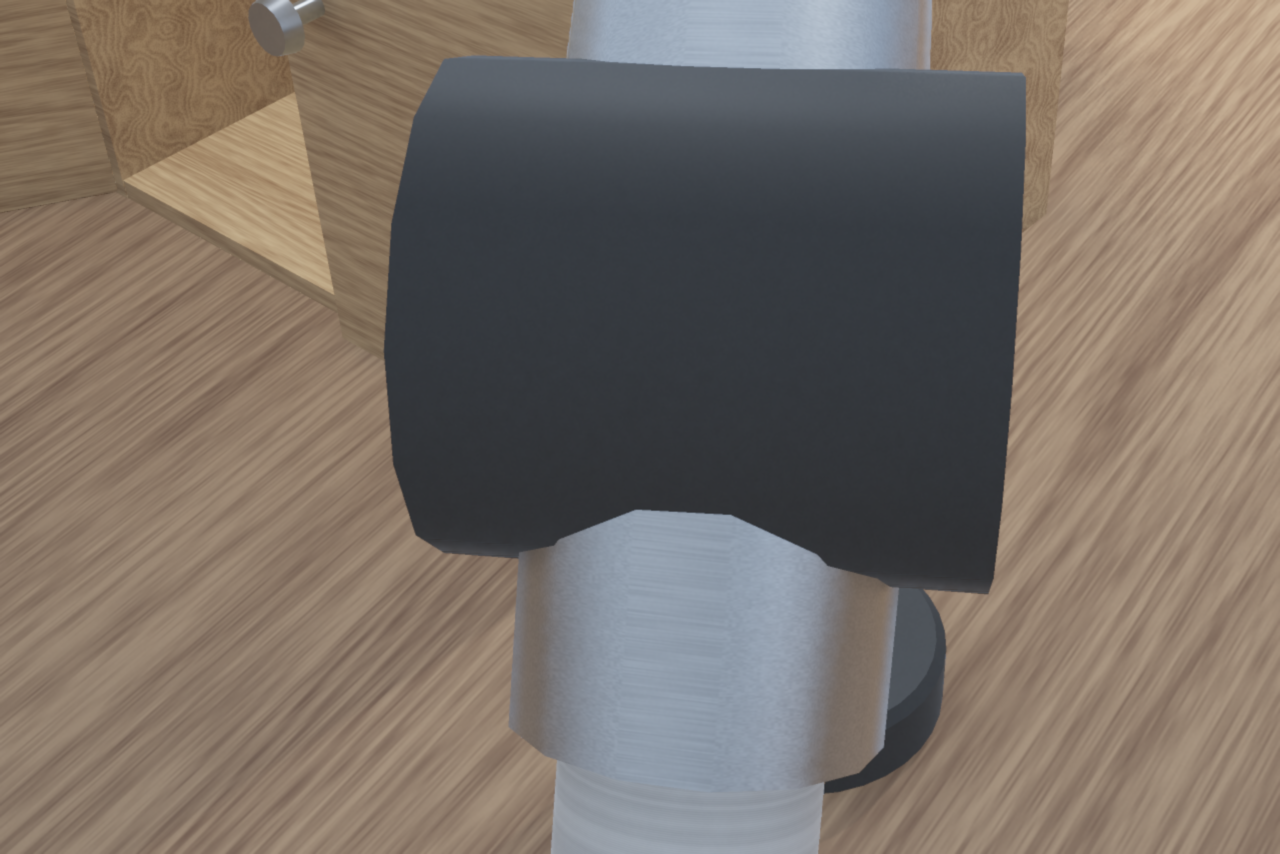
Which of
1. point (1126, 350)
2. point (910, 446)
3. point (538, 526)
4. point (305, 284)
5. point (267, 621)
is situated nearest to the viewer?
point (910, 446)

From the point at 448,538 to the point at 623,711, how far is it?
4.0 cm

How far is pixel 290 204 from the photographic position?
1.006 meters

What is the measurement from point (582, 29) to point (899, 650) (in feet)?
1.399

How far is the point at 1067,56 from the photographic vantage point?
111.4cm

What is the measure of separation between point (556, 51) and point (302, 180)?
37.1 cm

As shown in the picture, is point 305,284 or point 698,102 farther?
point 305,284

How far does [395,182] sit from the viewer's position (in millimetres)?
814

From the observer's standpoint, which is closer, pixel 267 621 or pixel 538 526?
pixel 538 526

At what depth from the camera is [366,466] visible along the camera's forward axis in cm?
84.7

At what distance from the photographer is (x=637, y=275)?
262 mm

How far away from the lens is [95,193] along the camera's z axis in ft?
3.416

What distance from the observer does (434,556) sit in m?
0.797

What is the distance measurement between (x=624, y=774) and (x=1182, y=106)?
874mm

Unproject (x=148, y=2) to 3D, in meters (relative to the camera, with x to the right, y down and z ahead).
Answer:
(-0.271, -0.234, 1.001)

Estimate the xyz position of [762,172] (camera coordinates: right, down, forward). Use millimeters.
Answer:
(18, -37, 264)

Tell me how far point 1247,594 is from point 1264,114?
1.317 feet

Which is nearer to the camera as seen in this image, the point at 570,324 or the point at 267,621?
the point at 570,324

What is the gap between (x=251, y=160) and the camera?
1046mm

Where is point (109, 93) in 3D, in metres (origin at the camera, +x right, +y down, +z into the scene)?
(-0.293, -0.184, 1.005)

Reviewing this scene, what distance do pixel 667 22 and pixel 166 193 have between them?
782 millimetres

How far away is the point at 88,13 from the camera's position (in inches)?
38.38

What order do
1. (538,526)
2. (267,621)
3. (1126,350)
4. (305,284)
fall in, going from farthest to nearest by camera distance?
(305,284) → (1126,350) → (267,621) → (538,526)
